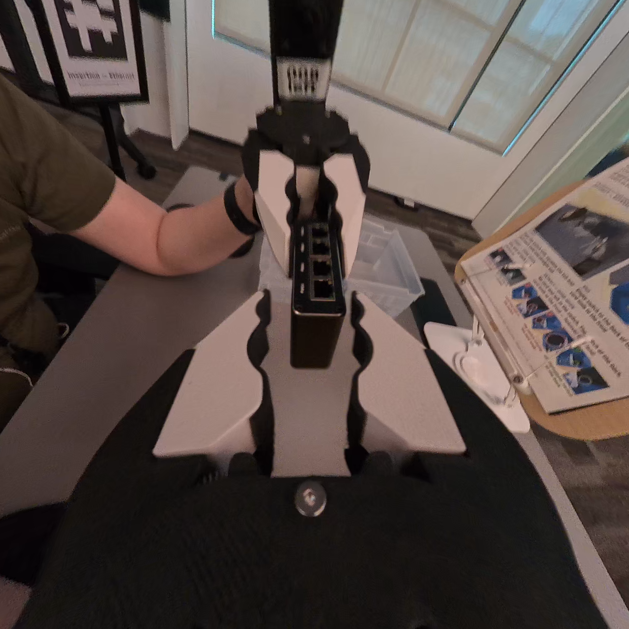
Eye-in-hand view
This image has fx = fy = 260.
1. camera to the spot at pixel [16, 186] distance pls
About 29.3 centimeters from the camera.
2. Please tell me the depth of the spot at pixel [569, 326] as seen from the camera.
It's roughly 34.1 centimeters from the lens.
3. Where along the depth axis is the spot at pixel [555, 123], counting from the camera?
Around 256.6 centimeters.
4. I'm checking: the spot at pixel [456, 362] further than 110 centimeters from the camera? Write 1 for yes and 0 for no.
0
5. Please tell me the depth of the spot at pixel [602, 531] as seen from the camera.
That's 119.1 centimeters.
6. From the viewpoint of this shot, is the spot at pixel [126, 370] under 80 centimeters away? Write 1 for yes and 0 for no.
1
7. need distance the spot at pixel [16, 186] to the spot at pixel [456, 362]
Roughly 70.1 centimeters in a straight line.
